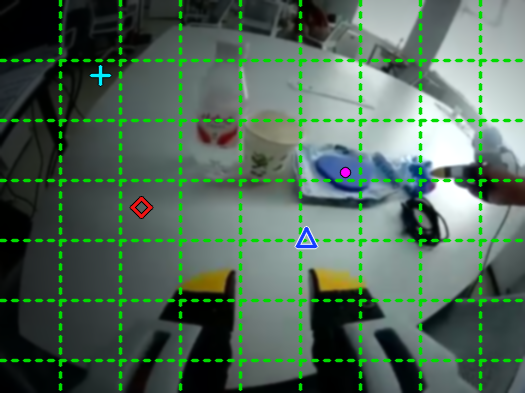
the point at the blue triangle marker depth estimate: 26.4 centimeters
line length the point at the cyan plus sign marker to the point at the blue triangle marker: 266.0 centimeters
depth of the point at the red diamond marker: 23.4 centimeters
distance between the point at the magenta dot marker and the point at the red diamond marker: 30.2 centimeters
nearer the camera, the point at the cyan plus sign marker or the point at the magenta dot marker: the point at the magenta dot marker
